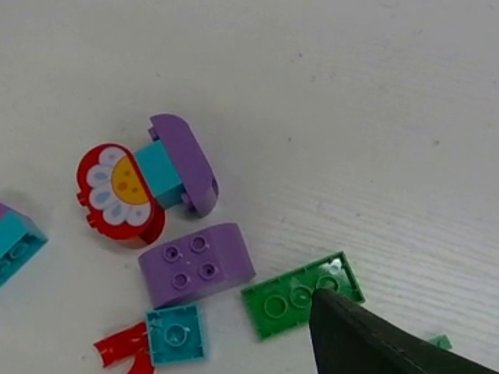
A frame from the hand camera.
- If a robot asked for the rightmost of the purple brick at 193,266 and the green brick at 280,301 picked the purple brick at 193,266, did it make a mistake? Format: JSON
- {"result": "yes"}
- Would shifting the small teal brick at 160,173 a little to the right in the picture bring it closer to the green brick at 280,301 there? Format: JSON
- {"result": "yes"}
